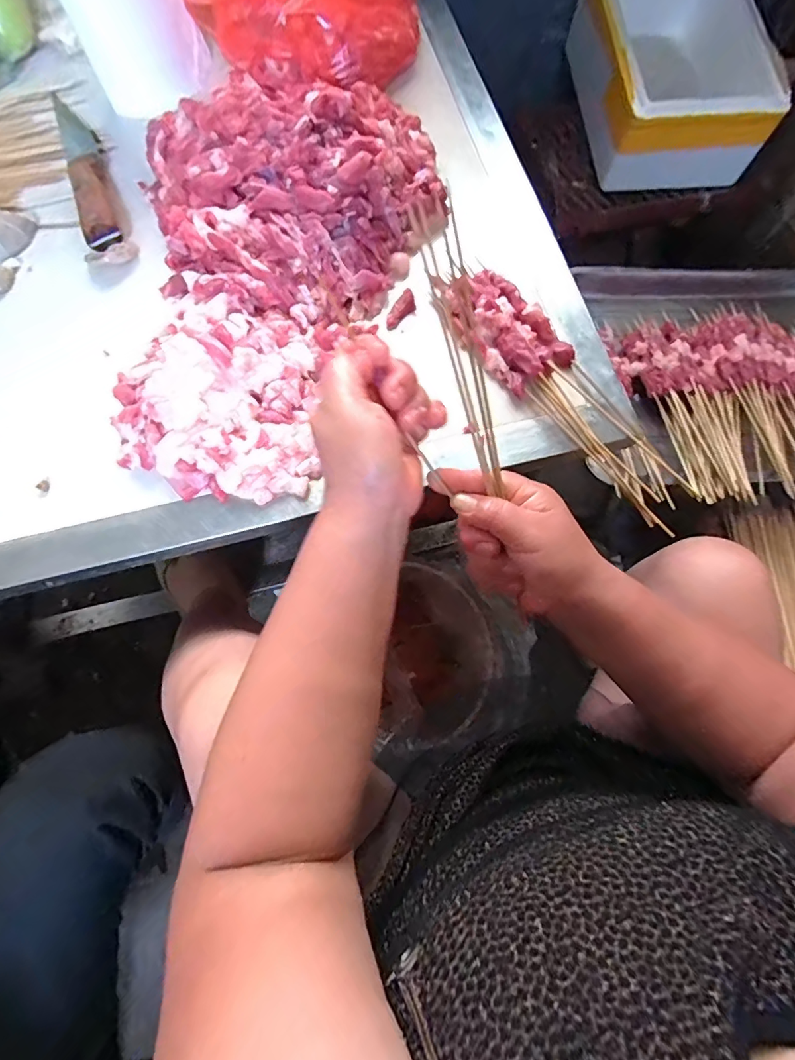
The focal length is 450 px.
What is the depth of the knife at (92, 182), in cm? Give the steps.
Edge pixels: (60, 99), (98, 251)
Physical size parallel to the image plane ≈ 15.7 cm
Size in pixels = √((98 - 60)² + (251 - 99)²) = 157 px
Distance = focal length × physical size / size in pixels = 450 × 15.7 / 157 = 45.0 cm
